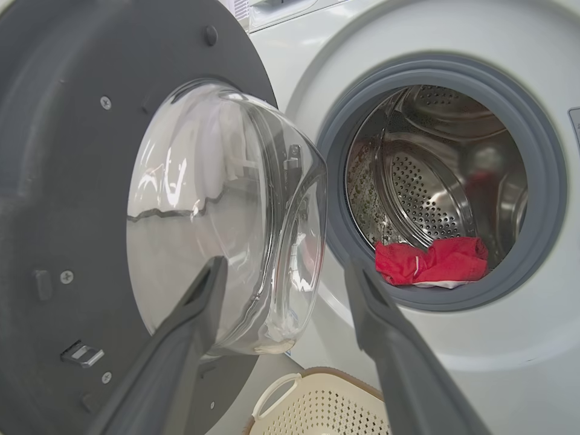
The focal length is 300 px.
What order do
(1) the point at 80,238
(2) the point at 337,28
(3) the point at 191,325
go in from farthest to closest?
(2) the point at 337,28, (1) the point at 80,238, (3) the point at 191,325

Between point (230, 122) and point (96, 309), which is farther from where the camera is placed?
point (230, 122)

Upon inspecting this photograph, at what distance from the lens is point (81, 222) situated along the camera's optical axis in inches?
6.44

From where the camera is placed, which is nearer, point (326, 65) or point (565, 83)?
point (565, 83)

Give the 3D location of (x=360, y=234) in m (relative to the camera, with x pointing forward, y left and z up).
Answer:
(0.586, -0.137, -0.033)

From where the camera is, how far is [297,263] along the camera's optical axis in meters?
0.315

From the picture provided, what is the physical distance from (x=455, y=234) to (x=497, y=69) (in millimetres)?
496

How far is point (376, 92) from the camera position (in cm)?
40.5

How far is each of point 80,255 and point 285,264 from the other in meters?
0.176

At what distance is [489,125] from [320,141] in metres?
0.387

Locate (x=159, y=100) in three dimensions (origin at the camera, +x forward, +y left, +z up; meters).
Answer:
(0.218, 0.096, 0.086)

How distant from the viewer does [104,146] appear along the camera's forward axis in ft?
0.582

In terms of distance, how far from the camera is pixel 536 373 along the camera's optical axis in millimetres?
325

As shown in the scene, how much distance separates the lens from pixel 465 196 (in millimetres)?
695

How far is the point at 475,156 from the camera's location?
665mm

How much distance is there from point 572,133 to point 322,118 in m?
0.303

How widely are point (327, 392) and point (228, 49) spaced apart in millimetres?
571

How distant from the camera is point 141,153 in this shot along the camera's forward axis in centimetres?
20.4

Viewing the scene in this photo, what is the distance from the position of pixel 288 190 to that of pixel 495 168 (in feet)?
1.816

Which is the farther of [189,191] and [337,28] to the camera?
[337,28]

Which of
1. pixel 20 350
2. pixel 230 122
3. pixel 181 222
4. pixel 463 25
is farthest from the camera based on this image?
pixel 463 25

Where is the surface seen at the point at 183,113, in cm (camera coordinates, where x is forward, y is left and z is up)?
(22.5, 8.1, 7.9)

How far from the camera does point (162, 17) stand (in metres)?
0.220
